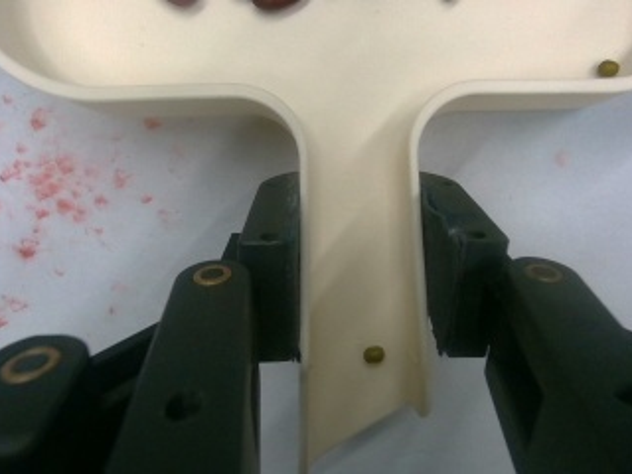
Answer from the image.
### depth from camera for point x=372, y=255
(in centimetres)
Roughly 9.6 cm.

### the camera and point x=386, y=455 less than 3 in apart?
no

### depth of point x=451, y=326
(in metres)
Point x=451, y=326 sits about 0.071 m away.

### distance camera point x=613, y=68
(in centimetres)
9.9 cm from the camera.

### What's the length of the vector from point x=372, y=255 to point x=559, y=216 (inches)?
roughly 2.2 in

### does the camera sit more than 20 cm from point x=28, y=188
no

